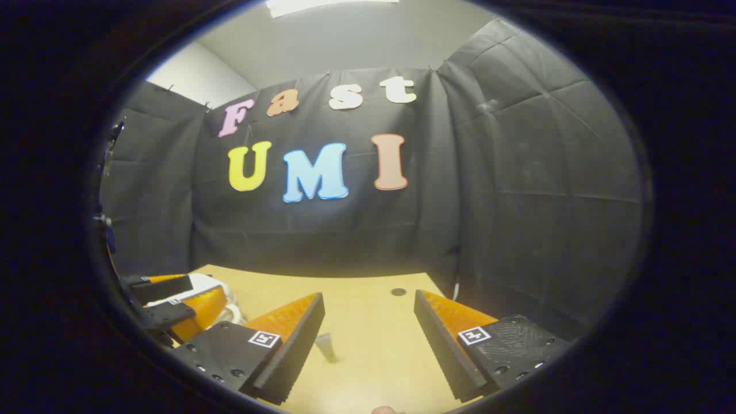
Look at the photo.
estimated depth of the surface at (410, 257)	85.7 centimeters.
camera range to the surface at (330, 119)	83.2 centimeters.
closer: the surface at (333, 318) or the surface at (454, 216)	The surface at (333, 318).
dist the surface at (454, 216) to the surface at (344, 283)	59.6 centimeters.
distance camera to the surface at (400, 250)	85.8 centimeters.
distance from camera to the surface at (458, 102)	65.1 centimeters.
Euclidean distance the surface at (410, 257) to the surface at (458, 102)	91.1 centimeters.
